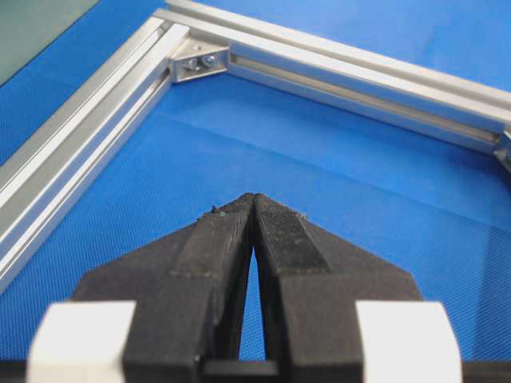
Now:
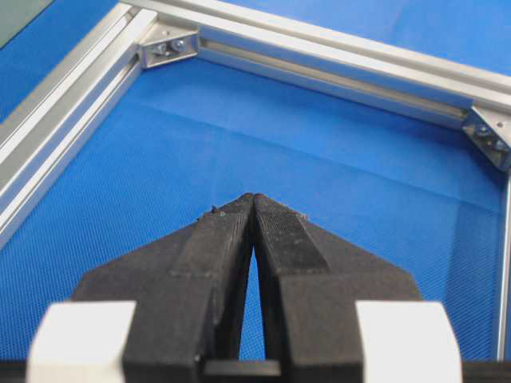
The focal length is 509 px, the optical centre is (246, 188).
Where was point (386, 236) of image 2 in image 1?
[416, 260]
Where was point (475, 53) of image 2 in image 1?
[506, 76]
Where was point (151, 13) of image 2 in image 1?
[183, 28]
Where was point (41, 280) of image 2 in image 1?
[68, 292]
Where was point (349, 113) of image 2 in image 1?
[378, 134]
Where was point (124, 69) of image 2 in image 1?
[155, 82]
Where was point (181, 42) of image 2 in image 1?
[212, 58]
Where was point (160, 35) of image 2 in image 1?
[191, 50]
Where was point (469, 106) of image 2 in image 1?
[502, 131]
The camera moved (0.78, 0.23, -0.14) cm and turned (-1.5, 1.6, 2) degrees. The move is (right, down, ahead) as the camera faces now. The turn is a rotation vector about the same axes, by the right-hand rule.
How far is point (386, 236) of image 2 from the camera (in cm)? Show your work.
Match in image 1: (416, 260)
Lens distortion: small
Without the rotation = (416, 260) rotated by (1.5, -1.6, -2) degrees = (402, 240)
Shift in x = 402 - 386 = 16 px
Pixels from centre = 402 - 246 = 156 px
Depth = (focal length · move right - pixels from centre · move ahead) / shift = (509 · 0.78 - 156 · (-0.14)) / 16 = (397.02 - (-21.84)) / 16 = 418.86 / 16 = 26.2 cm
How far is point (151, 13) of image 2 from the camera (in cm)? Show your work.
Match in image 1: (183, 28)
Lens distortion: small
Without the rotation = (183, 28) rotated by (1.5, -1.6, -2) degrees = (162, 15)
Shift in x = 162 - 151 = 11 px
Pixels from centre = 162 - 246 = -84 px
Depth = (focal length · move right - pixels from centre · move ahead) / shift = (509 · 0.78 - (-84) · (-0.14)) / 11 = (397.02 - 11.76) / 11 = 385.26 / 11 = 35.0 cm
